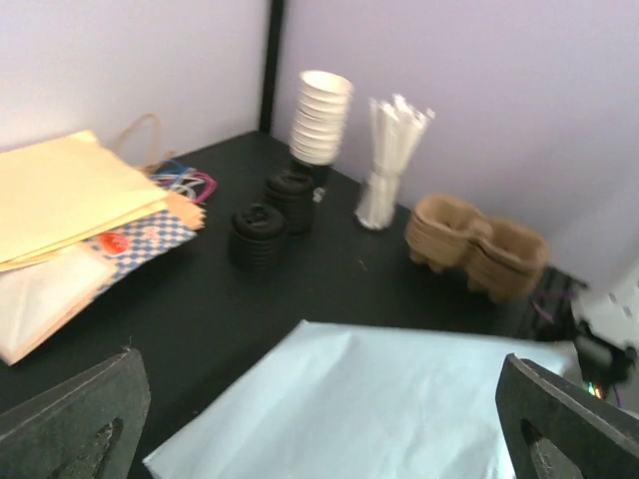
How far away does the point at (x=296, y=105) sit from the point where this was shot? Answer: approximately 37.6 inches
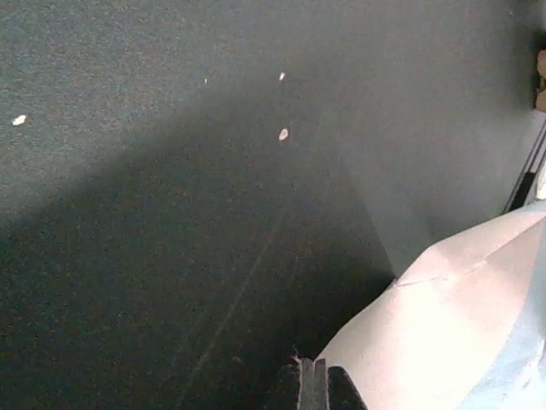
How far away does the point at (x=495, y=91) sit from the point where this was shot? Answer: approximately 13.6 inches
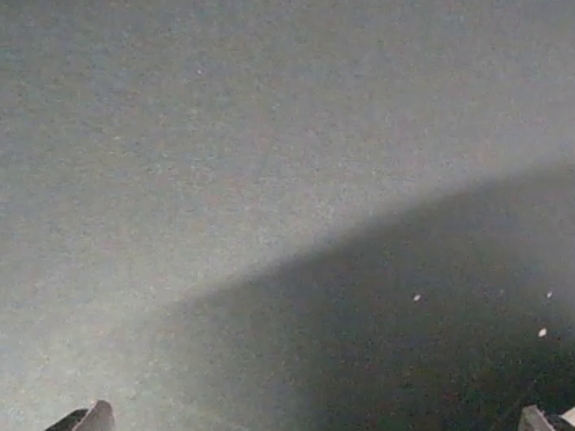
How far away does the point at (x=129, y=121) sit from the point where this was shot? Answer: approximately 7.1 inches
